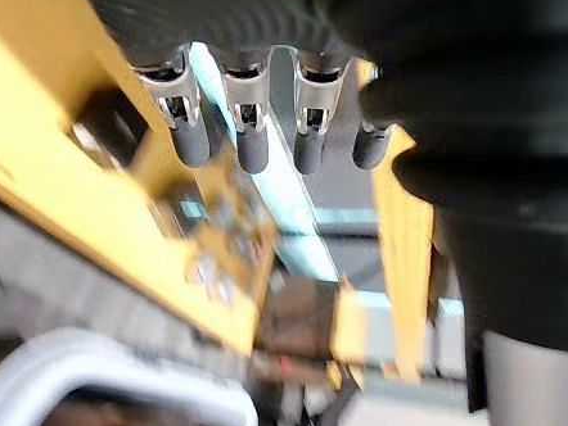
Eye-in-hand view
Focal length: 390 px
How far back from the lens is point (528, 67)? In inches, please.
1.7

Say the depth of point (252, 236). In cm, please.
110.6

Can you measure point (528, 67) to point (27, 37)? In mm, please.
605

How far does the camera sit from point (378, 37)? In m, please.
0.057

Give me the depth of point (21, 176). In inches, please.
19.5

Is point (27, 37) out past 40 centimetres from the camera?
yes

